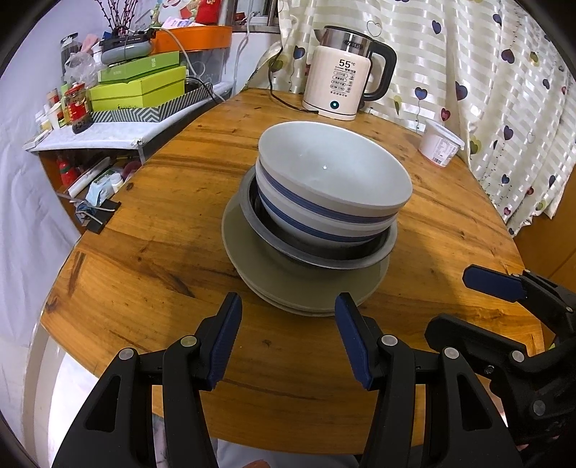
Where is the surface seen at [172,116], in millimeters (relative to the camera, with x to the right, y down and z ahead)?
(-252, -278, 388)

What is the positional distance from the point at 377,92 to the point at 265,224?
1.786 feet

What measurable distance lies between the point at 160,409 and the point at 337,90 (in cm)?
59.6

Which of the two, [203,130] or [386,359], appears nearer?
[386,359]

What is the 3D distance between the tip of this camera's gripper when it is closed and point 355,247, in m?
0.056

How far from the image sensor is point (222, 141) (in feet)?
1.050

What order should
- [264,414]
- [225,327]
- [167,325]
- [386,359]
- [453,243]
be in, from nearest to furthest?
[386,359] < [225,327] < [264,414] < [167,325] < [453,243]

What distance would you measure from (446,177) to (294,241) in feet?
1.572

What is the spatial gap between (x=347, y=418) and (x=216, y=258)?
176mm

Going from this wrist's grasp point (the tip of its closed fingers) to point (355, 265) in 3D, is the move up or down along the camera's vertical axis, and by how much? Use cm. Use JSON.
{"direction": "up", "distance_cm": 2.0}

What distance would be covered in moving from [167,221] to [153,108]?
31.5 centimetres

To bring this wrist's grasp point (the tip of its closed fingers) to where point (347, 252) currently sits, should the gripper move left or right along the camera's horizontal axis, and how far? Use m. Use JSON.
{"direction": "right", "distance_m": 0.041}

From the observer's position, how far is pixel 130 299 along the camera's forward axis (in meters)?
0.153

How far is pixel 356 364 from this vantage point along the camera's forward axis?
7.8cm

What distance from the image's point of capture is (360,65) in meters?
0.361

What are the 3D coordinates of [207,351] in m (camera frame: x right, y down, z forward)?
(-0.029, 0.041, 0.071)

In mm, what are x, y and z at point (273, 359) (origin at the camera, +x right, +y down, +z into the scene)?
(-10, 88, 148)

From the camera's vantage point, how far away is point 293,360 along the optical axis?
14.9cm

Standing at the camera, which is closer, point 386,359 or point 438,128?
point 386,359

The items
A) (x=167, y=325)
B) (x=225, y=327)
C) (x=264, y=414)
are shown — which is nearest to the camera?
(x=225, y=327)

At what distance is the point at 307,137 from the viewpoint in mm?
169

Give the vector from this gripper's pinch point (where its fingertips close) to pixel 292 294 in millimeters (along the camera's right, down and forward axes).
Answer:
(4, 1, 15)

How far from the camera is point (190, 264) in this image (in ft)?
0.608

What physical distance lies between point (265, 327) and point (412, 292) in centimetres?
15.4

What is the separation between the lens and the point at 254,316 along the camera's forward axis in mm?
167

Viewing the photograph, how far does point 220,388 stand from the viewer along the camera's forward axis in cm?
12.7

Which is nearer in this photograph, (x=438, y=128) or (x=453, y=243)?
(x=453, y=243)
